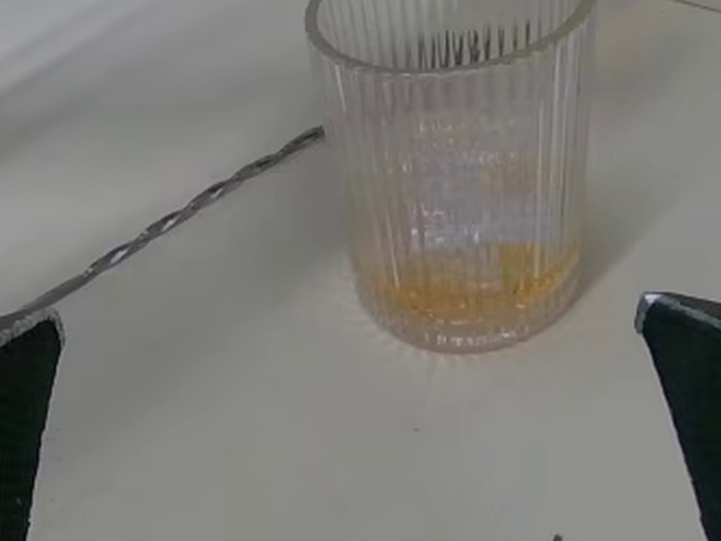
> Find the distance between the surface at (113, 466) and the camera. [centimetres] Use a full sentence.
The surface at (113, 466) sits 22.8 centimetres from the camera.
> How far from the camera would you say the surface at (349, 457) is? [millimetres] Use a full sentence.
Along the camera's viewing axis, the surface at (349, 457) is 224 millimetres out.
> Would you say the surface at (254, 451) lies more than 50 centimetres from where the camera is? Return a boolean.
false
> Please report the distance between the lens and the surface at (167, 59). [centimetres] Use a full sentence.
Seen from the camera, the surface at (167, 59) lies at a depth of 37.8 centimetres.
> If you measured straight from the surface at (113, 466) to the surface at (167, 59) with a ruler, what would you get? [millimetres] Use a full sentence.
A straight line from the surface at (113, 466) to the surface at (167, 59) would be 212 millimetres long.
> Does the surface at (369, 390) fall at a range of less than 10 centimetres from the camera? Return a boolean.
false
